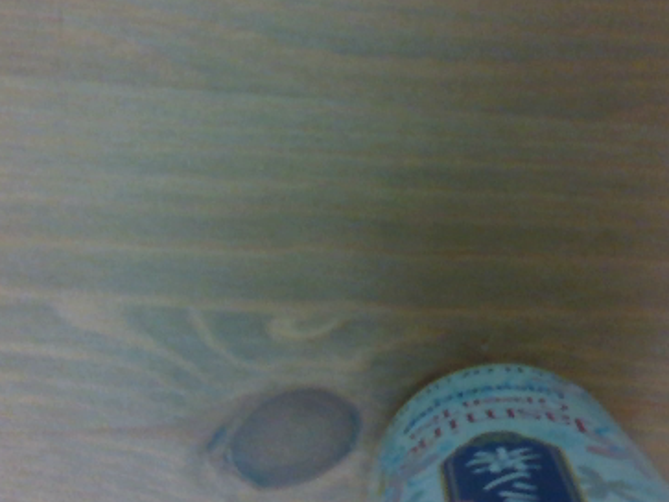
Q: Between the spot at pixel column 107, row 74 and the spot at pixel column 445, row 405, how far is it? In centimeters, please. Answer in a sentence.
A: The actual distance between the spot at pixel column 445, row 405 and the spot at pixel column 107, row 74 is close to 9.4 cm.
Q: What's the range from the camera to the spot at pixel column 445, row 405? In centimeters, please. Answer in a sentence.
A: The z-distance from the camera to the spot at pixel column 445, row 405 is 21.9 cm.
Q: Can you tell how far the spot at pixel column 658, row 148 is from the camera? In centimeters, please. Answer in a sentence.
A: The spot at pixel column 658, row 148 has a depth from the camera of 23.1 cm.
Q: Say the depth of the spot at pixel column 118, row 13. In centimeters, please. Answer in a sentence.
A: The depth at the spot at pixel column 118, row 13 is 22.4 cm.
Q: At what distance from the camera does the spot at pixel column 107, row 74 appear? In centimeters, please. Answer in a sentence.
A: The distance between the lens and the spot at pixel column 107, row 74 is 22.6 cm.
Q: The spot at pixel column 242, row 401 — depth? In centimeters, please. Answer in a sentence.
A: From the lens, the spot at pixel column 242, row 401 is about 23.8 cm away.
